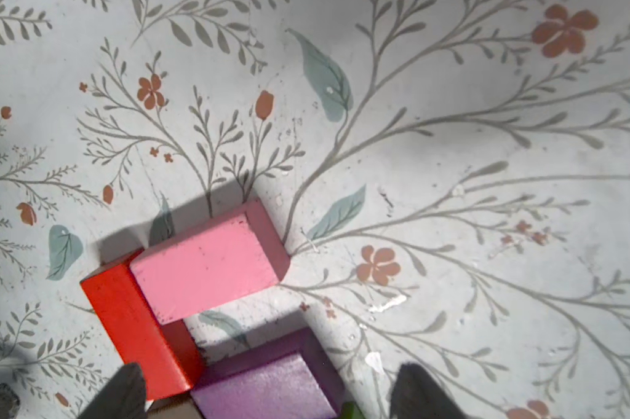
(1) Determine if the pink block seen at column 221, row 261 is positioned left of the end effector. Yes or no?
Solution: yes
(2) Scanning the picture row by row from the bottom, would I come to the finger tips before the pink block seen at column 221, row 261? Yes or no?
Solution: yes
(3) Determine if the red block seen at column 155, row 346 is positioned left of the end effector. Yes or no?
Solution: yes
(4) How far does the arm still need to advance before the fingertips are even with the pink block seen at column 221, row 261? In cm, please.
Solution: approx. 6.1 cm
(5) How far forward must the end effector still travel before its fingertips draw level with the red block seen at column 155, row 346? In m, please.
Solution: approx. 0.063 m
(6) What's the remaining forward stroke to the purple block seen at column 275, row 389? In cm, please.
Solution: approx. 4.7 cm
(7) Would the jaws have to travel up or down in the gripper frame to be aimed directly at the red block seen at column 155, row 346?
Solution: down
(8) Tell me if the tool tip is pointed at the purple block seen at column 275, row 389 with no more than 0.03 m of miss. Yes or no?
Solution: no
